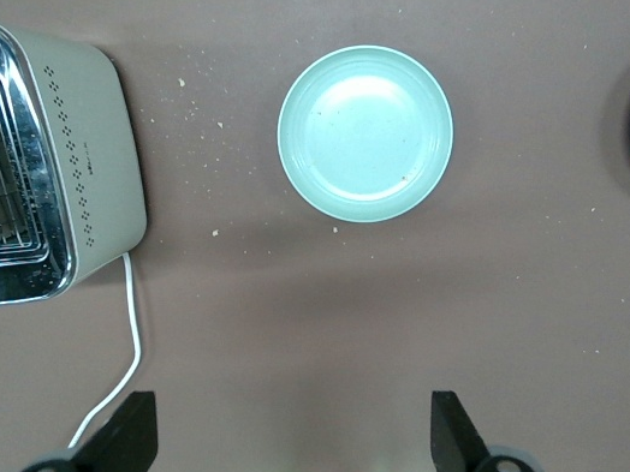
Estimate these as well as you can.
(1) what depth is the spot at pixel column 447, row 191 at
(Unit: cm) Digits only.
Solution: 55.8
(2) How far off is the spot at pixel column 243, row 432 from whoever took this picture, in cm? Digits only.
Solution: 66.9
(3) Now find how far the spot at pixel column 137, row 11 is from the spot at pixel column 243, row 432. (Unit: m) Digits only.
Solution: 0.565
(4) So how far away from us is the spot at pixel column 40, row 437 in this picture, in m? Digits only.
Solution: 0.693
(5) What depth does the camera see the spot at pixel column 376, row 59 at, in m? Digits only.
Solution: 0.509
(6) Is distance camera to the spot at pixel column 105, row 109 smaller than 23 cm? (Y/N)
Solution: N.
